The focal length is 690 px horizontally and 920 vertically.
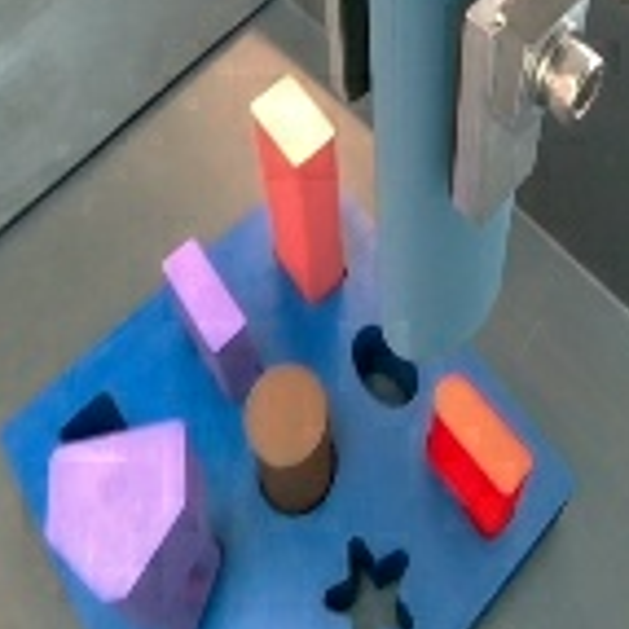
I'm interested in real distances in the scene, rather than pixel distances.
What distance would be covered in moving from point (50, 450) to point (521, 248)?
1.037ft

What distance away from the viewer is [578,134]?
43.1cm

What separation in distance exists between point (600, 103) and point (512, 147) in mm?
330

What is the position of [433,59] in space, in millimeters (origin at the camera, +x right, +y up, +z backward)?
(21, 35, -120)

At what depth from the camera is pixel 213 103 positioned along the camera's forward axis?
0.551 meters

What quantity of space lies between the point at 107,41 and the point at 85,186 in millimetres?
85

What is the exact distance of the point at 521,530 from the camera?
1.179 ft

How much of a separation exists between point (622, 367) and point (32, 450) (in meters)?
0.361

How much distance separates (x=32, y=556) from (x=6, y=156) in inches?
8.49

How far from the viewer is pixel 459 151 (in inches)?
5.02

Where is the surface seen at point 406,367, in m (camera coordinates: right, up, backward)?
(0.056, -0.023, -0.411)

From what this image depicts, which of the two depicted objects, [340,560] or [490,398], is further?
[490,398]

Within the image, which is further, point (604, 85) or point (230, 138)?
point (230, 138)

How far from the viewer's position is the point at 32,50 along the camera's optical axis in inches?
20.16

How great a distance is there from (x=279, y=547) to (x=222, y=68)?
1.041 feet

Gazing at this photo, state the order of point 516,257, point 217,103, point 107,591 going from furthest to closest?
point 217,103 > point 516,257 > point 107,591

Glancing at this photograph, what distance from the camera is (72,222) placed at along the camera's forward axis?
1.703 ft

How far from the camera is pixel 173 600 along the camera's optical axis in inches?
12.21

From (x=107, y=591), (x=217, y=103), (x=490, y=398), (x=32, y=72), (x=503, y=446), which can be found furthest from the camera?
(x=217, y=103)

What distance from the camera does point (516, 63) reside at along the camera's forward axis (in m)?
0.103

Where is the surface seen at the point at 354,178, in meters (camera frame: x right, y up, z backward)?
(0.030, 0.077, -0.514)

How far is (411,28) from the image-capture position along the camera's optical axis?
0.117 meters

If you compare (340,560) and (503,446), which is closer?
(503,446)
